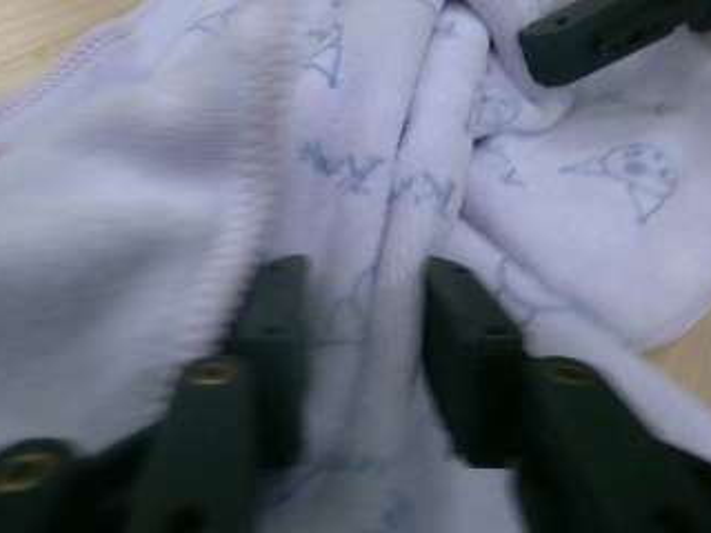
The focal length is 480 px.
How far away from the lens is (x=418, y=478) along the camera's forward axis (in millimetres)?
95

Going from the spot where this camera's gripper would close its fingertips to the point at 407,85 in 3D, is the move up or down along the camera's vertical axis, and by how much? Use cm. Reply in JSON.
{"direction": "up", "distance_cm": 5.3}

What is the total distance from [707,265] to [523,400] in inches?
4.26

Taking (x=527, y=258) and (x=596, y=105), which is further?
(x=596, y=105)

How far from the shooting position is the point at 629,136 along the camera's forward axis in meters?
0.163

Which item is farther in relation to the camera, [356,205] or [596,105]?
[596,105]

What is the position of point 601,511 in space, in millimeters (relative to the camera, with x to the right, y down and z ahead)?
(25, 25, 51)

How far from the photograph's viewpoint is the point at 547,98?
0.151 meters

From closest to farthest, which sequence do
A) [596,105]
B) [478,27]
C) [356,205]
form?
[356,205] < [478,27] < [596,105]

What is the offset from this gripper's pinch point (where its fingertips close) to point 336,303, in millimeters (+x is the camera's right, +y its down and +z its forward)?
(-4, 0, -18)

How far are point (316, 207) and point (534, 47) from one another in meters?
0.079

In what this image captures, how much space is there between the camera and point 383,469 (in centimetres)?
9.1

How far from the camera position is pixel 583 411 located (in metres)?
0.064

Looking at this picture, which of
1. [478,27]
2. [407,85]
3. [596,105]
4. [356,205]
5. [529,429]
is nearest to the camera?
[529,429]

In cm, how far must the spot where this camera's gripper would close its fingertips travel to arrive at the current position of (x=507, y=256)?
4.0

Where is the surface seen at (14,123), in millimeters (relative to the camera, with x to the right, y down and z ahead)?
(-79, -33, 105)

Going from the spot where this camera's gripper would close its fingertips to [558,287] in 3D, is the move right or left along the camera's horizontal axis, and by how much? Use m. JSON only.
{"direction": "right", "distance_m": 0.049}

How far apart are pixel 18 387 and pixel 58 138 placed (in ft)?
0.163

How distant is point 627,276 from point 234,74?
0.108 meters

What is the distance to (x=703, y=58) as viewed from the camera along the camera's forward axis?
7.42 inches

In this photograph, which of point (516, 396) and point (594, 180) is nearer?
point (516, 396)

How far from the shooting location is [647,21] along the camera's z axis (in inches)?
5.52

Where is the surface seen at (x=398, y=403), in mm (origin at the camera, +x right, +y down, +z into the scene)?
(8, 26, 93)

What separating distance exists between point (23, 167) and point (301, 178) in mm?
56

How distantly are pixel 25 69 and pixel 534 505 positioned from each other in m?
0.159

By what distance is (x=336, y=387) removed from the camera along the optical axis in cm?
9.1

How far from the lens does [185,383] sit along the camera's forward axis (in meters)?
0.067
